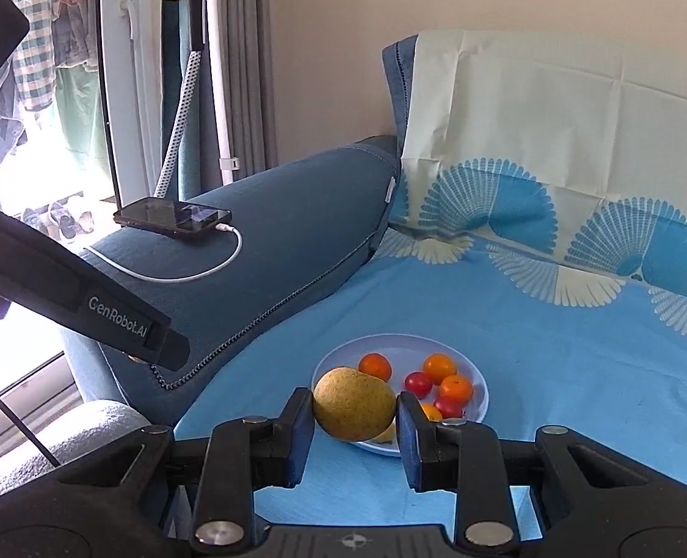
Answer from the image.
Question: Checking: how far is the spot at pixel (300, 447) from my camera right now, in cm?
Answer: 10 centimeters

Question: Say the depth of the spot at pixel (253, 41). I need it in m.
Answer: 1.06 meters

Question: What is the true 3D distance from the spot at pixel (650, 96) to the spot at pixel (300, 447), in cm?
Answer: 80 centimeters

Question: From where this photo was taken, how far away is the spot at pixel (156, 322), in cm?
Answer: 13 centimeters

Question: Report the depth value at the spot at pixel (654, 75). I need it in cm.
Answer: 58 centimeters

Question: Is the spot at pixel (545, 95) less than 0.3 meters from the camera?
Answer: no

